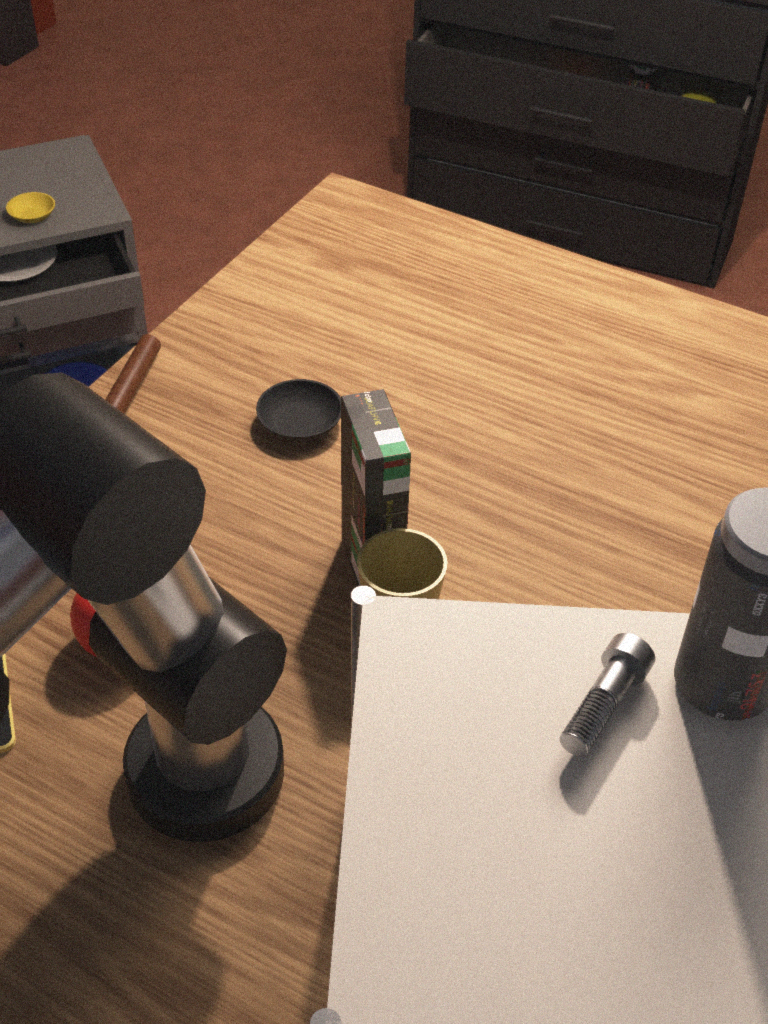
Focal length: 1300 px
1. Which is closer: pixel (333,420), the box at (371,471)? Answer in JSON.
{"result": "box at (371,471)"}
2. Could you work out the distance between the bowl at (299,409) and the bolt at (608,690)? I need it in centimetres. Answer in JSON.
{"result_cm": 67}
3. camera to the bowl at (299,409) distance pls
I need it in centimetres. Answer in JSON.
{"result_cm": 139}
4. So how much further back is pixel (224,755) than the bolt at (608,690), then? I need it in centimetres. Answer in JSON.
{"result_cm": 20}
